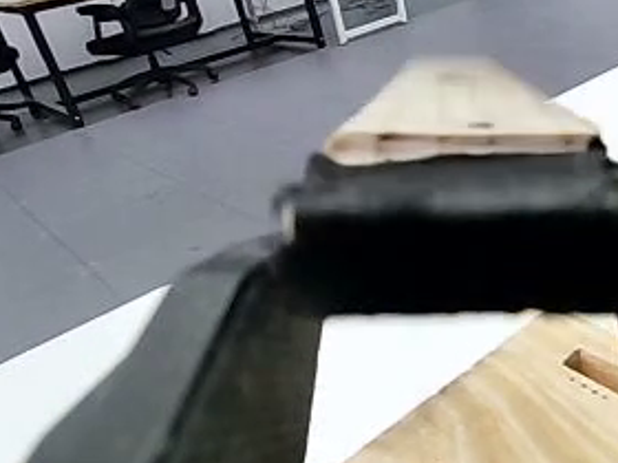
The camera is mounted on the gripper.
range to the point at 594,186:
3.0 in
est. distance the point at 508,373 to the point at 270,439:
8.9 in
the point at 299,391 or the point at 508,373 farther away:
the point at 508,373
closer to camera (the point at 416,415 vs the point at 409,190):
the point at 409,190
camera depth of the point at 393,201:
3.1 in
the point at 270,439 camera depth:
3.0 in
Euclidean the point at 416,415–the point at 409,190:
8.4 in
distance between the point at 594,186 and the point at 299,391:
1.7 in
